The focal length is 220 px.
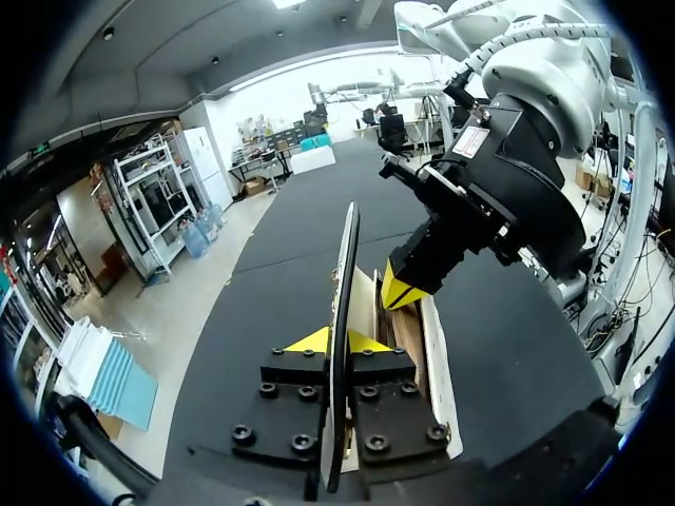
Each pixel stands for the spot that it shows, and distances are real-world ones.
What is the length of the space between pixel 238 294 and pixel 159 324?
7.248ft

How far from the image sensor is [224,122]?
171.19 inches

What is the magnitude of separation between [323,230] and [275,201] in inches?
19.67

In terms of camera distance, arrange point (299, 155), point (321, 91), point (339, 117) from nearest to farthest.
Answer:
point (321, 91) < point (299, 155) < point (339, 117)

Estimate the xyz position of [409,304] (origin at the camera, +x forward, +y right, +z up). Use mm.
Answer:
(203, 70, -51)

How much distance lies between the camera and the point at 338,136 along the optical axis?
471.0cm

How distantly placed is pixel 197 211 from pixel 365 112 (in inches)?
161.28

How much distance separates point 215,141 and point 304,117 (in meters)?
2.087

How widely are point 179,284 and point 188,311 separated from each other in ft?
2.527

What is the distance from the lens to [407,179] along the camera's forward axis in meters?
0.128

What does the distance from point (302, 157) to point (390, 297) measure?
1.550 m

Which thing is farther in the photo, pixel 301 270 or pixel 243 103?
pixel 243 103

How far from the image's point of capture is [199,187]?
3.567 metres

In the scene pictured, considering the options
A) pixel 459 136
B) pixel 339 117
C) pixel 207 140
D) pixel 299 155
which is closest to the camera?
pixel 459 136

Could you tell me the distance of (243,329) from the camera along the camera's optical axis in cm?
40.2

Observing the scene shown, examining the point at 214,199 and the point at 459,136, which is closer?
the point at 459,136

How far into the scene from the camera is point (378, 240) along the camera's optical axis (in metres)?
0.542

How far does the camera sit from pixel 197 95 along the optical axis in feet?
11.403

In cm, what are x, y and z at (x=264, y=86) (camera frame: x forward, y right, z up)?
(407.2, -175.3, 392.9)

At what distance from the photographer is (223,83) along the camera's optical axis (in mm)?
3512

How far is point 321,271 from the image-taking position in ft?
1.646

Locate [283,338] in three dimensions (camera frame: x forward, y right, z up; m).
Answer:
(0.365, -0.096, -0.155)

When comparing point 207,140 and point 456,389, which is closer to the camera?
point 456,389
